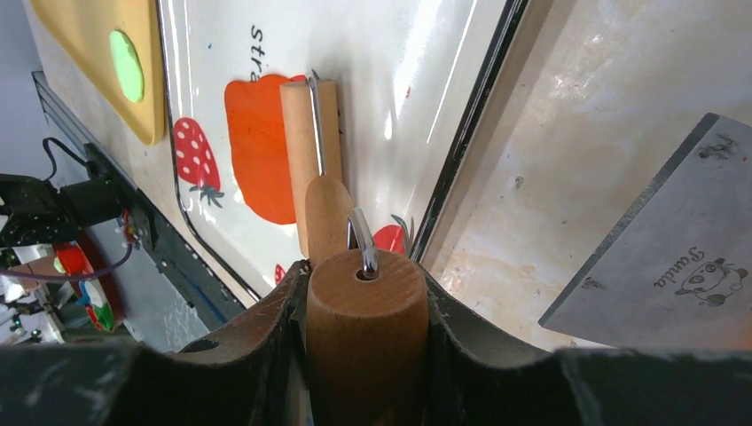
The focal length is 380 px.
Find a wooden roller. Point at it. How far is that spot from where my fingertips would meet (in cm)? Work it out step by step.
Where the fingertips would meet: at (365, 268), depth ≈ 14.9 cm
Wooden roller: at (366, 315), depth ≈ 8.2 cm
Forward = object depth - fingertip depth = 8.2 - 14.9 = -6.7 cm
Right of the fingertips ≈ 0.2 cm
Down from the fingertips ≈ 0.1 cm
Distance = √(forward² + right² + down²) = √((-6.7)² + 0.2² + 0.1²) = 6.7 cm
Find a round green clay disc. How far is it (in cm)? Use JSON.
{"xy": [126, 64], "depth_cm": 38.3}
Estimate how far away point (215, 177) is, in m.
0.353
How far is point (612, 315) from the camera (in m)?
0.140
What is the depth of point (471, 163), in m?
0.183
